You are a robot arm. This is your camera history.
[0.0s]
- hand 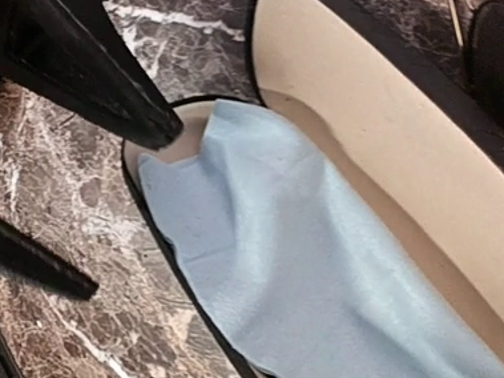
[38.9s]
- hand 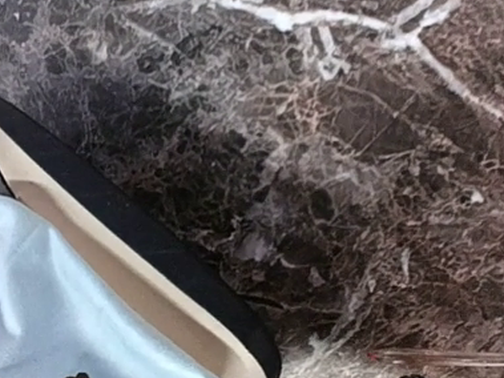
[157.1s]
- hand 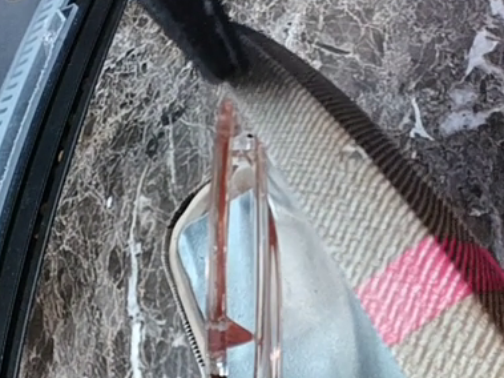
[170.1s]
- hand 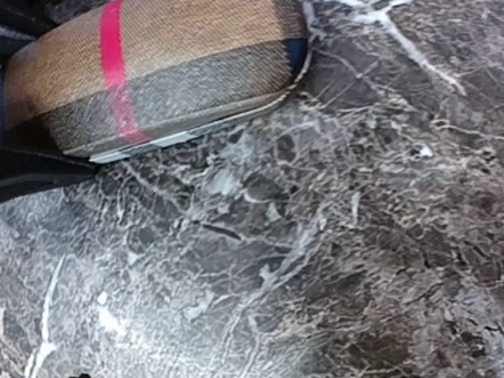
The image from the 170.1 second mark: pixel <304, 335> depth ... 6.2 in
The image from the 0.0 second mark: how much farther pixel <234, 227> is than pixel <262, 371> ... 1.0 in
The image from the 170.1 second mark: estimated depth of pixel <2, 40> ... 7.6 in
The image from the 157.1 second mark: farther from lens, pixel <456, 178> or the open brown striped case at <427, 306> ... pixel <456, 178>
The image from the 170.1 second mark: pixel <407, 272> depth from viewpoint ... 5.8 in
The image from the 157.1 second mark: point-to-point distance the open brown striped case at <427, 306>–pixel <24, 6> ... 17.2 in
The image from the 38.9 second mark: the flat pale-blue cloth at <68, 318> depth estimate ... 6.5 in
